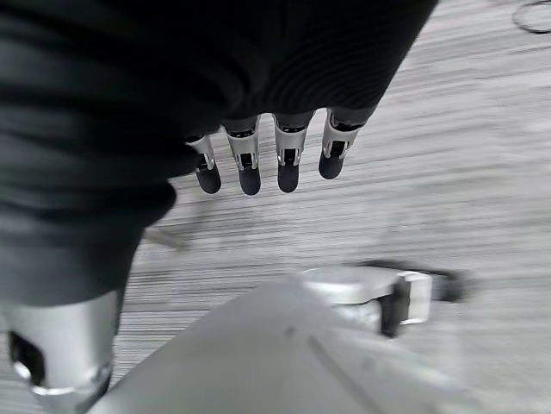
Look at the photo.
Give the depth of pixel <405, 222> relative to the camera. It's about 0.615 m away.
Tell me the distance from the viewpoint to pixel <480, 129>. Approximately 0.616 m.
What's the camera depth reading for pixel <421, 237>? That's 0.600 m.
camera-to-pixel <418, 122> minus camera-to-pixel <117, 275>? By about 0.585 m.
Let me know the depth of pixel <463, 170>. Looks like 0.607 m.
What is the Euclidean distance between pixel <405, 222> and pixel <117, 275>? It comes to 0.654 m.
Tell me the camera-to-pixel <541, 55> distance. Close to 0.616 m.
